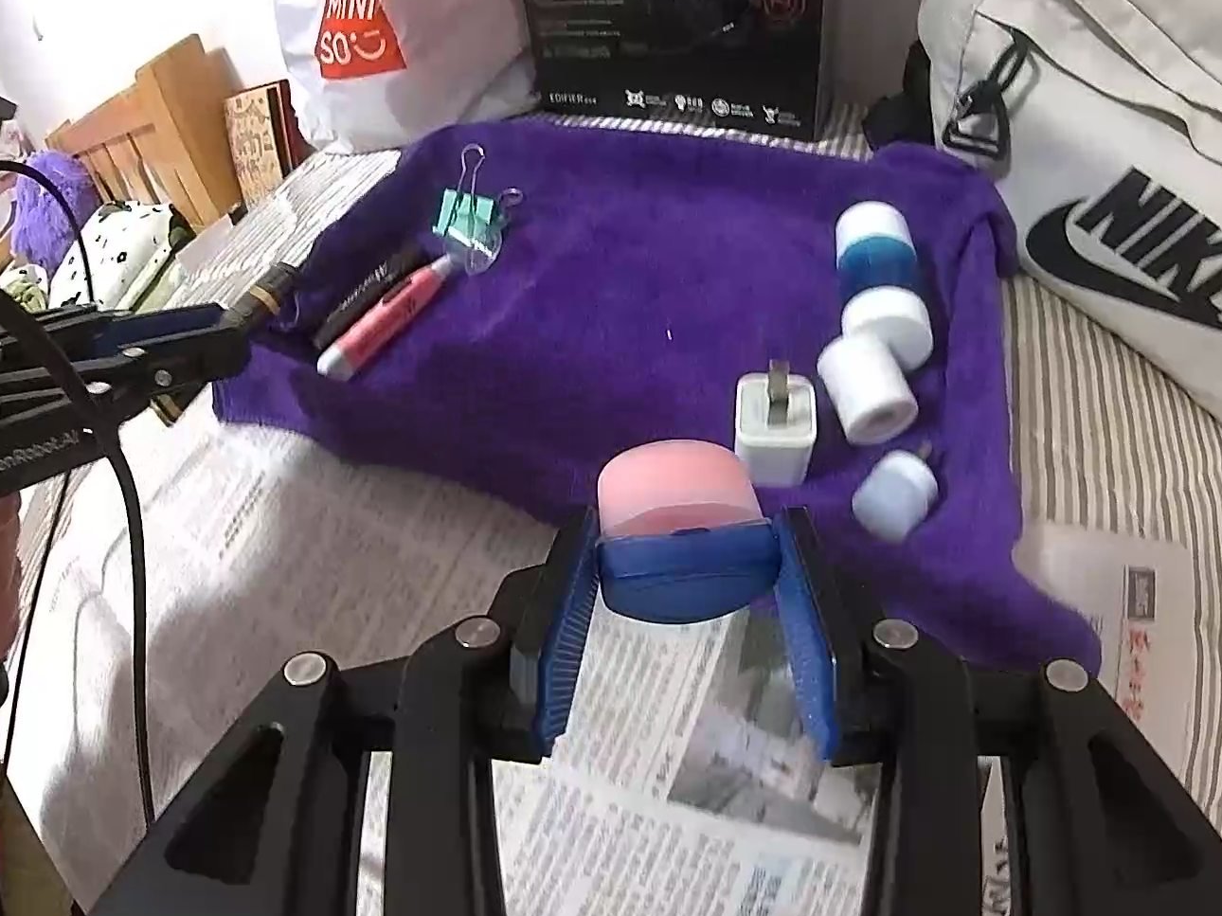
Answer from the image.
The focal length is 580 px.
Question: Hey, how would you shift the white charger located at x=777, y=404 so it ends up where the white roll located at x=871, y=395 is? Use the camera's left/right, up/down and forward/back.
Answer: right: 35 millimetres, up: 2 millimetres, forward: 9 millimetres

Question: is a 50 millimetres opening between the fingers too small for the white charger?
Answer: nope

